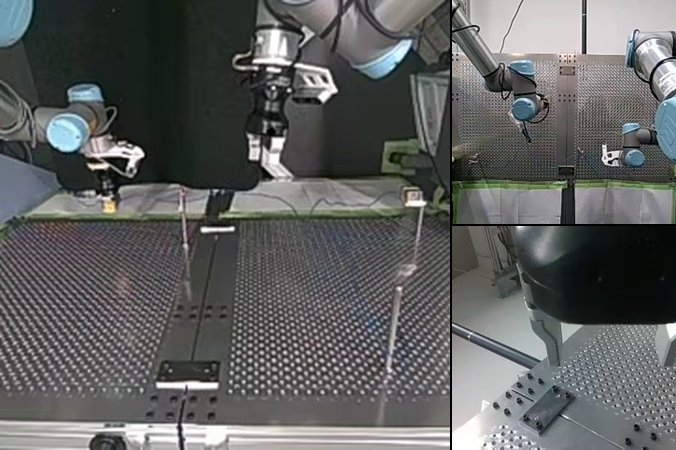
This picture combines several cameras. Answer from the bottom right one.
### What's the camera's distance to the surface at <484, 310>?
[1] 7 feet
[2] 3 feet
[1]

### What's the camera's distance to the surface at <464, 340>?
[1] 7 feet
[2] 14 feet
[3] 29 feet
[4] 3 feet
[1]

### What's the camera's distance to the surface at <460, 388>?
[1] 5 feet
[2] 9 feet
[1]

